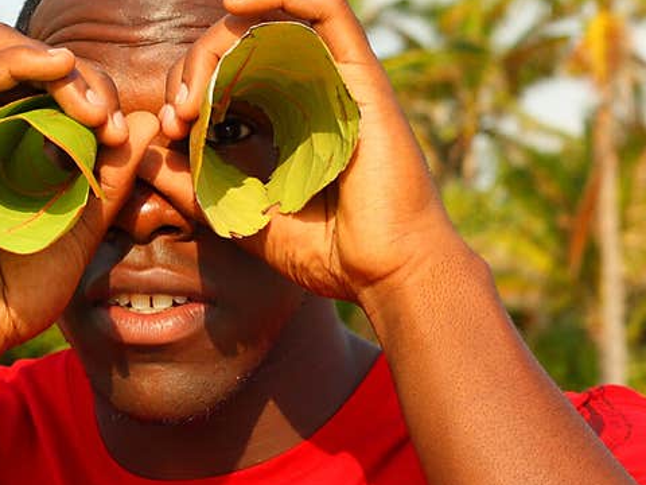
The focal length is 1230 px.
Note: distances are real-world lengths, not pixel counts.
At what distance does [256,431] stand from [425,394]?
1.62 ft

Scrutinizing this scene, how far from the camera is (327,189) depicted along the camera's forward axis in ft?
6.74

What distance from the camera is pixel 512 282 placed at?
2184cm

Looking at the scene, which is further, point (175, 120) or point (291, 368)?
point (291, 368)

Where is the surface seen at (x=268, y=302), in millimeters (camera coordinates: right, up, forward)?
(-97, -107, 2199)

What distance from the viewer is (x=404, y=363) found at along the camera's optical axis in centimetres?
197

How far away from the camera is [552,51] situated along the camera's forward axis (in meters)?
21.4

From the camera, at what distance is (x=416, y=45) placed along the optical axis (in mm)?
25861

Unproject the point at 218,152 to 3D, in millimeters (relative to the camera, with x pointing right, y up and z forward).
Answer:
(-183, 157, 2150)

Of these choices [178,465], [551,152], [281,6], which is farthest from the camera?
[551,152]

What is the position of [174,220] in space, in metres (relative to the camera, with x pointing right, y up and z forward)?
(-0.25, 0.04, 2.10)

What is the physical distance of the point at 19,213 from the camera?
1961 millimetres

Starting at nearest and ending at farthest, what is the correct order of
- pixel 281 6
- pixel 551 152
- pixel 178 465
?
1. pixel 281 6
2. pixel 178 465
3. pixel 551 152

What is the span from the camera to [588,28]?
20.8m

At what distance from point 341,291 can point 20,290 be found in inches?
21.0

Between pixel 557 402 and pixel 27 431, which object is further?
pixel 27 431

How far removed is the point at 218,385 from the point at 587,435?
0.64 meters

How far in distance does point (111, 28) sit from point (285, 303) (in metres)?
0.59

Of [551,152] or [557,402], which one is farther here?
[551,152]

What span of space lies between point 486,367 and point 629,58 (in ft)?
64.4

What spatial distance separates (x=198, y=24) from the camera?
2158 mm

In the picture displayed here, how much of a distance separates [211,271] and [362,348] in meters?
0.51

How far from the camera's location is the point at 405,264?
198 cm
